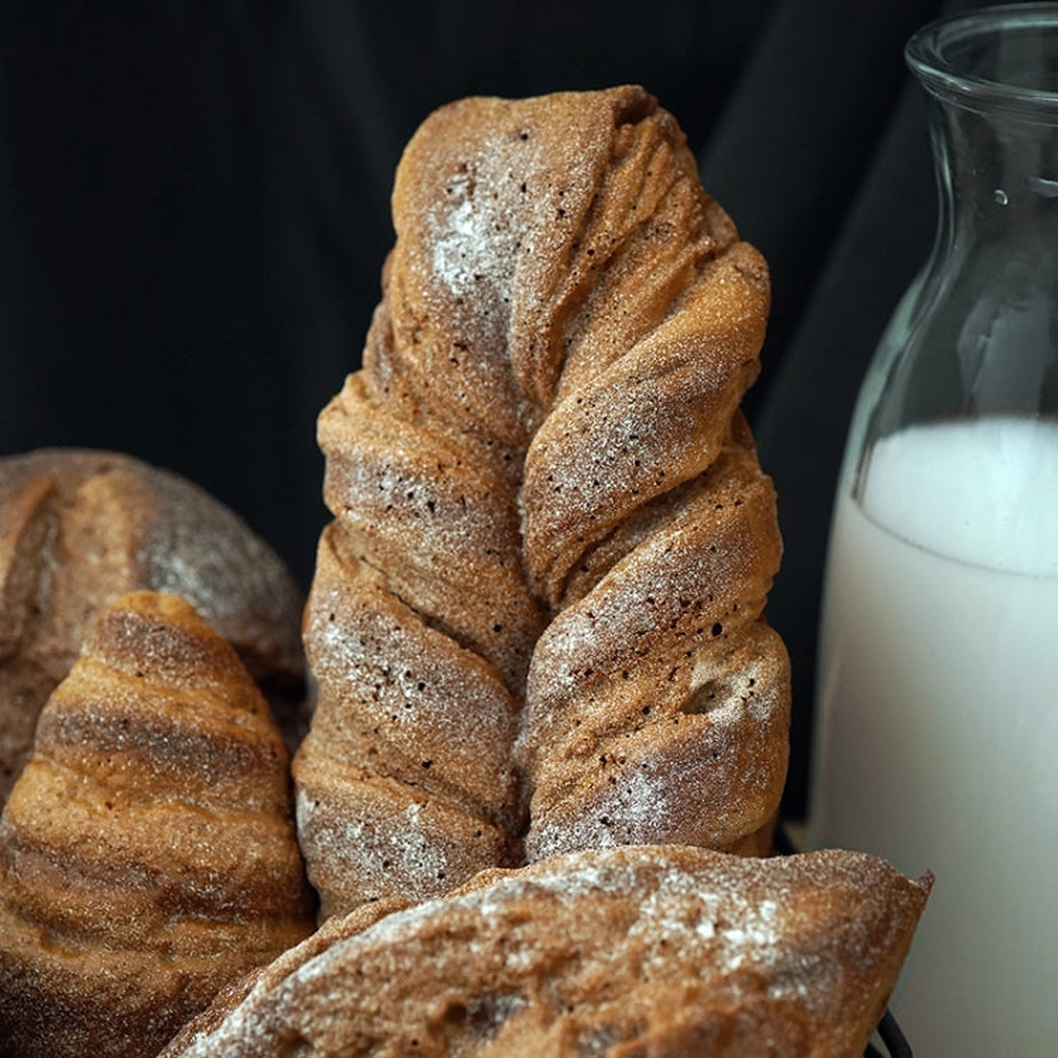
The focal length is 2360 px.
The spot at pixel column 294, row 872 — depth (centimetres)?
The spot at pixel column 294, row 872 is at a depth of 50.4 cm.
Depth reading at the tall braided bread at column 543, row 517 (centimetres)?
The tall braided bread at column 543, row 517 sits 48.3 cm from the camera.
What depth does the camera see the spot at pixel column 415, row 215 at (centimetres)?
The spot at pixel column 415, row 215 is at a depth of 50.5 cm.
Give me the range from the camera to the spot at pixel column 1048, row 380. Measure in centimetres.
The range from the camera to the spot at pixel column 1048, row 380 is 53.7 cm.
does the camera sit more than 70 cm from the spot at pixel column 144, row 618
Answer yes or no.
No
